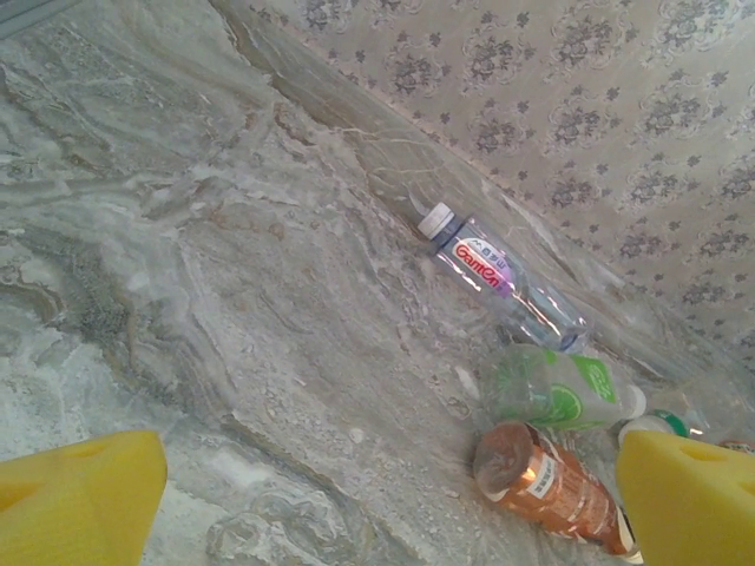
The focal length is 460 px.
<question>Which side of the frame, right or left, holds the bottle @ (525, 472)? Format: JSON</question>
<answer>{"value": "right"}</answer>
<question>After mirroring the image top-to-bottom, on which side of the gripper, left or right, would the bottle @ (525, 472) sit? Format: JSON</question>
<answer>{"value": "right"}</answer>
